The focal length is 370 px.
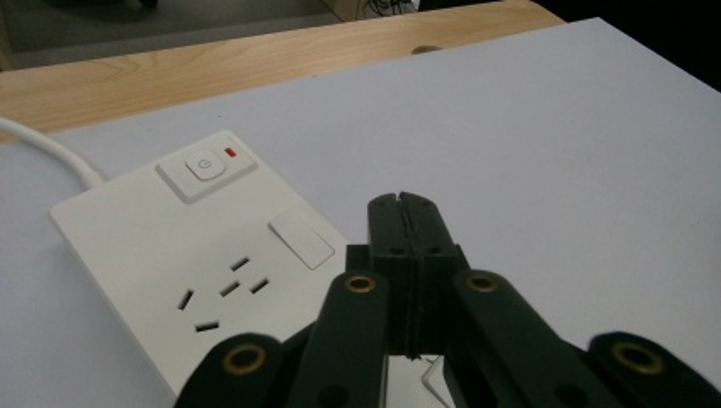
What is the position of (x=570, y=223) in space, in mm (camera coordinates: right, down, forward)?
(132, 12, 231)

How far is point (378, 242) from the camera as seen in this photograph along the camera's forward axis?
0.273 feet

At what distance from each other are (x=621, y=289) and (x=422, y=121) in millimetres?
160

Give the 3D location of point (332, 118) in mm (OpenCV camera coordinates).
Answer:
(-19, -58, 250)

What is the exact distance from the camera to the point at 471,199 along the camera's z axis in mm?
228

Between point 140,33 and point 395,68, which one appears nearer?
point 395,68

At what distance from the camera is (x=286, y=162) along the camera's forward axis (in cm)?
21.9

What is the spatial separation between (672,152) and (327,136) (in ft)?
0.94

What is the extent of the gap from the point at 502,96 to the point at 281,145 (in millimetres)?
193

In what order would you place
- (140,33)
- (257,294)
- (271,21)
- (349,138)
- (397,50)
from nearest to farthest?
(257,294) → (349,138) → (397,50) → (140,33) → (271,21)

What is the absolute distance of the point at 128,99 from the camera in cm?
25.5

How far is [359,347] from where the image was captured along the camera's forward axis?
0.06 metres

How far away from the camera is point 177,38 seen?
4.289 ft

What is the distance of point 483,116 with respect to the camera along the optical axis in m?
0.28

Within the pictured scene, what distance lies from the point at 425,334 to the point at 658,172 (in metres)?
0.30

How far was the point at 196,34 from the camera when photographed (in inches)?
52.61

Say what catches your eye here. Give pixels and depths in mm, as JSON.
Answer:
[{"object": "socket", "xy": [220, 294], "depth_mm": 139}, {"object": "small red indicator", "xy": [230, 153], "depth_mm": 180}, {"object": "power button", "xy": [204, 169], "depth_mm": 171}]

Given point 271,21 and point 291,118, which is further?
point 271,21
